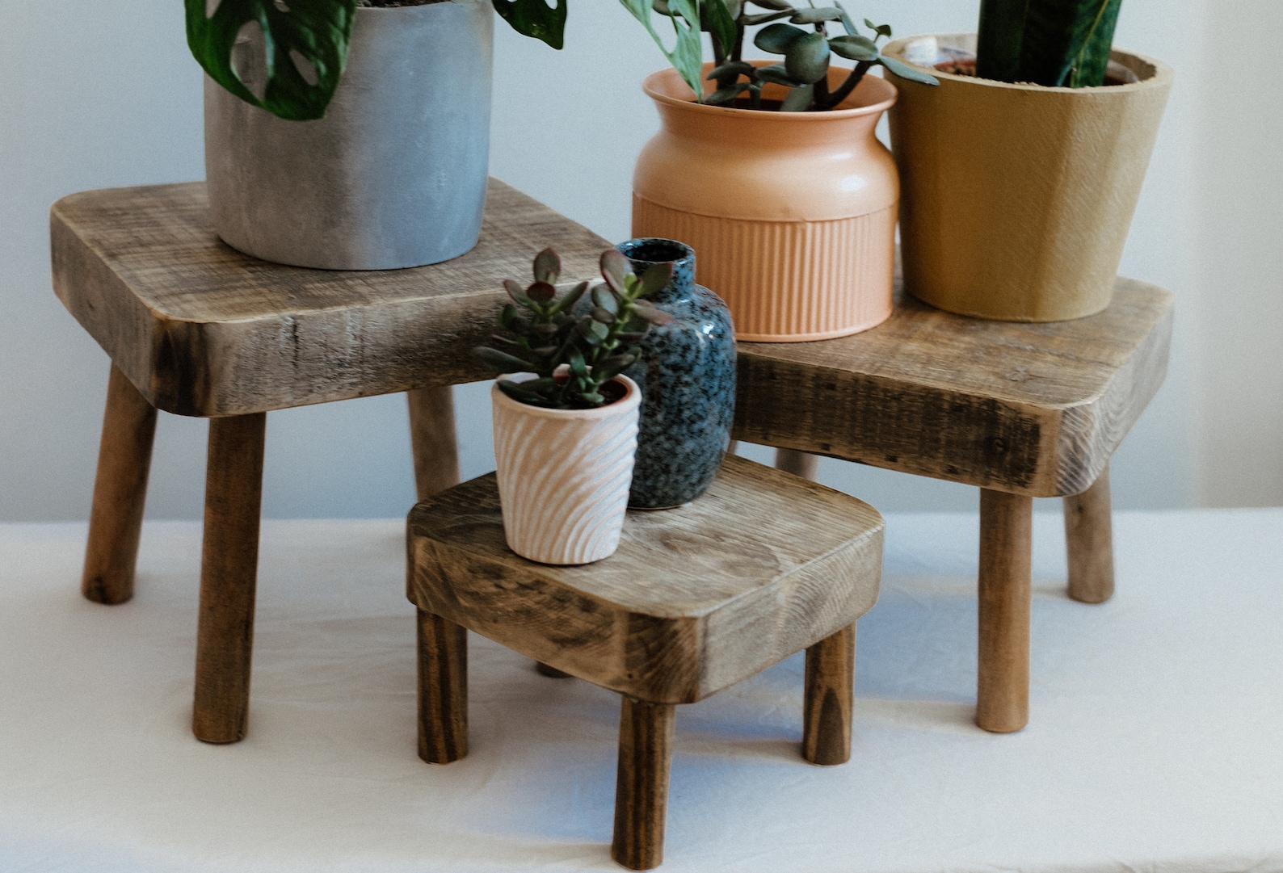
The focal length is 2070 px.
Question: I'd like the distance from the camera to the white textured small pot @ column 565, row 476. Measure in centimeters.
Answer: 92 centimeters

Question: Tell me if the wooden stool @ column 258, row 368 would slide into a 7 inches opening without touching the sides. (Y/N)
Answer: N

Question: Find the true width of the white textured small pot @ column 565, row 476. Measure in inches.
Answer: 3 inches

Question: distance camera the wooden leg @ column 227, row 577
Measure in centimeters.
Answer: 103 centimeters

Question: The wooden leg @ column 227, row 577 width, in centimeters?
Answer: 3 centimeters

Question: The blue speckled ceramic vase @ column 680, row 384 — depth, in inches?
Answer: 38 inches

